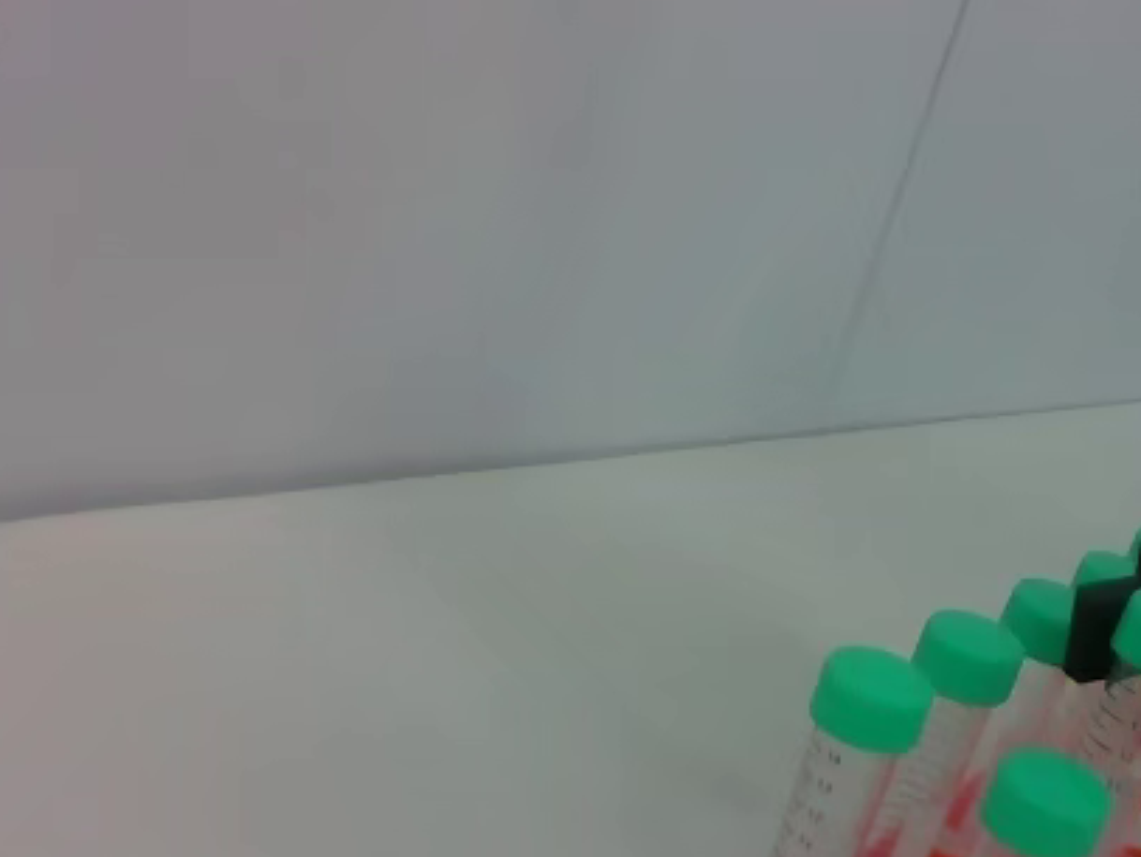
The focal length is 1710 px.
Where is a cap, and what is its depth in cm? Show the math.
Location: (1046, 805)
Opposite edges: (990, 784), (1100, 828)
Apparent size = √((1100 − 990)² + (828 − 784)²) = 118 px
Physical size ≈ 2.0 cm
Distance from the camera = focal length × physical size ÷ apparent size = 1710 × 2.0 ÷ 118 = 29.0 cm
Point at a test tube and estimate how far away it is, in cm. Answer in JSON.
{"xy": [869, 698], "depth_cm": 31.1}
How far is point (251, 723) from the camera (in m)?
0.442
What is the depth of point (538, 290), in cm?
58.6
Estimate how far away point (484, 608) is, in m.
0.535
